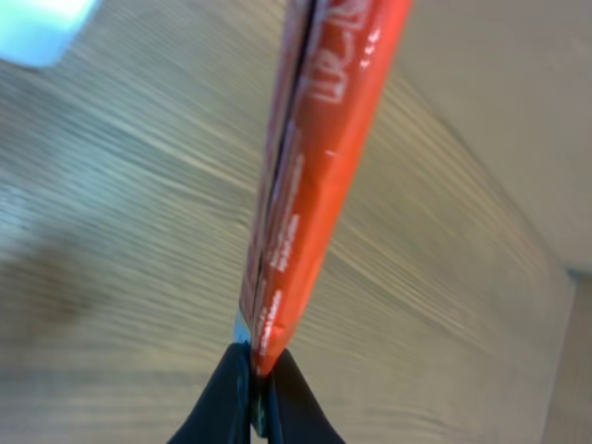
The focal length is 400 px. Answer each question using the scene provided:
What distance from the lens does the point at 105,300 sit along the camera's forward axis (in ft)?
0.594

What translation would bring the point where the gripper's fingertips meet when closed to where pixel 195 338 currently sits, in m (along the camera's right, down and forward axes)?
(-0.047, 0.029, 0.120)

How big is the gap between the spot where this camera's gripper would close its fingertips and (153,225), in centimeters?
12.1

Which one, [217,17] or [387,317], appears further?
[387,317]

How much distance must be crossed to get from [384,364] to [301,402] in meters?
0.288

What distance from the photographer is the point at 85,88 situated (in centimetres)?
16.6

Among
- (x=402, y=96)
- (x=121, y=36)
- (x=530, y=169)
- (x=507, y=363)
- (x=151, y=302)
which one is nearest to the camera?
(x=121, y=36)

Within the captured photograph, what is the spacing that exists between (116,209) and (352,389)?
8.79 inches

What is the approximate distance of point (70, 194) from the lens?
16.7cm

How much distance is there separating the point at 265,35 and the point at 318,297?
168mm

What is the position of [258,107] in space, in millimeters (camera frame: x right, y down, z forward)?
(-22, -65, 227)

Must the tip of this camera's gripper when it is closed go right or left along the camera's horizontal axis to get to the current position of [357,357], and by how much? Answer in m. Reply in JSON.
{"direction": "right", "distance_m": 0.054}

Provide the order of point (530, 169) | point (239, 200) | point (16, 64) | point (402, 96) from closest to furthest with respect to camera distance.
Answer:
point (16, 64), point (239, 200), point (402, 96), point (530, 169)

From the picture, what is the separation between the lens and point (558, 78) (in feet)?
0.910

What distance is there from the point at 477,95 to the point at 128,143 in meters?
0.262

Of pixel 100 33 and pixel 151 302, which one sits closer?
pixel 100 33

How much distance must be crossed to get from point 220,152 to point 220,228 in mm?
42

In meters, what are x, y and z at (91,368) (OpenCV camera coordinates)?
(-0.096, 0.069, 0.180)

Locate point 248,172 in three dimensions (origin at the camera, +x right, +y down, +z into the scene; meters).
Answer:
(-0.027, -0.028, 0.226)

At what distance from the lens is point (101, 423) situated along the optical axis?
7.29 inches

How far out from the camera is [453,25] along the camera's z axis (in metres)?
0.262

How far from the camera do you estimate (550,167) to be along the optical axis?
376 mm

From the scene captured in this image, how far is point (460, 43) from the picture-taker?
0.273 metres

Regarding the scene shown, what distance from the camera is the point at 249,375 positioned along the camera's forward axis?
0.080 meters

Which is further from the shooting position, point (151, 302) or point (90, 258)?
point (151, 302)

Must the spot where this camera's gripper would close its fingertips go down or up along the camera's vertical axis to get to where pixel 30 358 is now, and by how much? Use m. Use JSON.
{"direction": "down", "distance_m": 0.024}

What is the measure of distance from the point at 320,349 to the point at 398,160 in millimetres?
155
